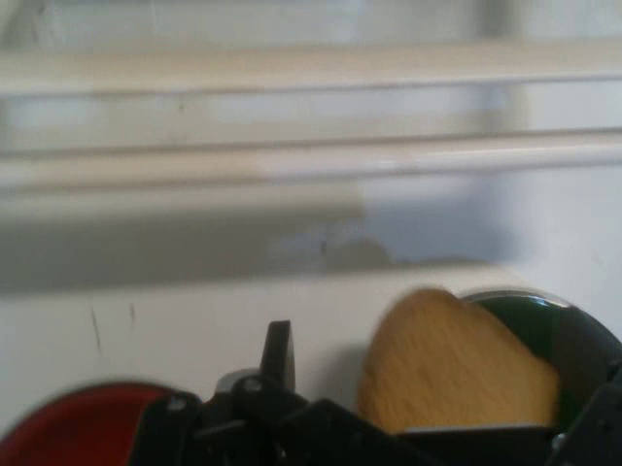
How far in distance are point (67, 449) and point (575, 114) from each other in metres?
0.439

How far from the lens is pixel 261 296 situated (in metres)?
0.414

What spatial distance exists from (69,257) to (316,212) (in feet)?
0.576

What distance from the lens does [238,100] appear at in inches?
17.51

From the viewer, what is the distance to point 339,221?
0.427 metres

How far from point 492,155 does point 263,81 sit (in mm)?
124

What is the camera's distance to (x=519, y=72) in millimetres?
287

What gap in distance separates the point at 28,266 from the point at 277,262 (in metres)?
0.171

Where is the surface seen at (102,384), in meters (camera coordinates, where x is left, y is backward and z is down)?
(0.141, -0.400, 0.103)

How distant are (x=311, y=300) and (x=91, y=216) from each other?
16.6 cm

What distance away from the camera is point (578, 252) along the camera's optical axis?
0.433 m

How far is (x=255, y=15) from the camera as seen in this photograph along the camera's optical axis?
0.440m

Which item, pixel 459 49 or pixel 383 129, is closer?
pixel 459 49

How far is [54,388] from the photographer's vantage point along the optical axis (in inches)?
15.65

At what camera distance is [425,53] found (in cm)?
28.7

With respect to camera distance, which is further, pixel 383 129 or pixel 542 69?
pixel 383 129

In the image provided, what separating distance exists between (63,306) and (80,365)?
0.042m

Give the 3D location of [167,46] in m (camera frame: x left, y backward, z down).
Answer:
(0.105, -0.433, -0.137)

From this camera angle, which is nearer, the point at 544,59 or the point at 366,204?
the point at 544,59

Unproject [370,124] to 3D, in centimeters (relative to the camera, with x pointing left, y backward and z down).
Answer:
(-4.5, -44.9, -8.2)

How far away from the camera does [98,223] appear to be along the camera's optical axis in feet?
1.369
